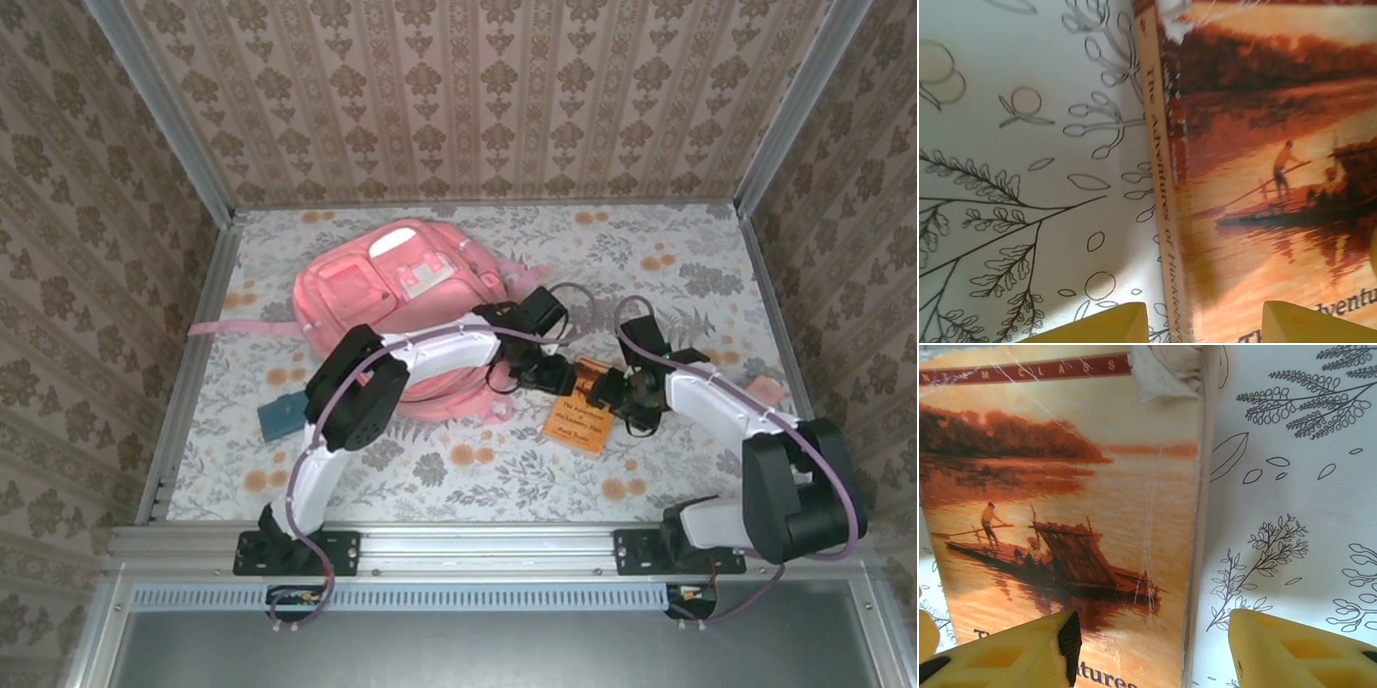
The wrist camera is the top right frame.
Would you say the book at (1316, 149) is left or right of the gripper?

Right.

how much further forward from the gripper tips to the book at (1316, 149)

3.3 centimeters.

